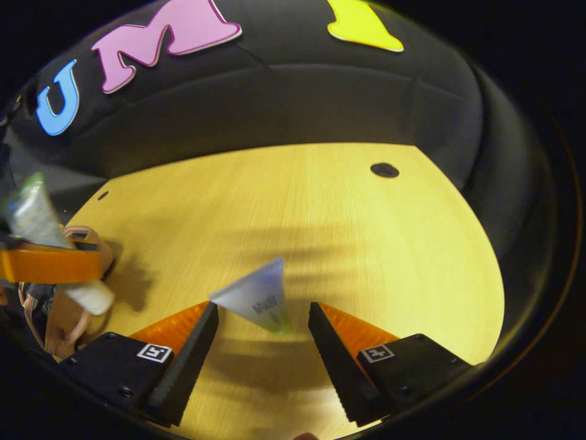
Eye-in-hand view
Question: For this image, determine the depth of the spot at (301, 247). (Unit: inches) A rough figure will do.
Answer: The depth is 9 in.

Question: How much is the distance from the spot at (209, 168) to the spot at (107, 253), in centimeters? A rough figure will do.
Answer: About 29 cm apart.

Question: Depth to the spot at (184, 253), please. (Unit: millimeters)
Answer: Its depth is about 230 mm.

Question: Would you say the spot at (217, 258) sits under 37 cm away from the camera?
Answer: yes

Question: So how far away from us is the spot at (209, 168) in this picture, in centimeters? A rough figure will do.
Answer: I'd say 39 cm.

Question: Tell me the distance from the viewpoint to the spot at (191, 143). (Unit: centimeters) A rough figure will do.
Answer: 40 cm from the camera.

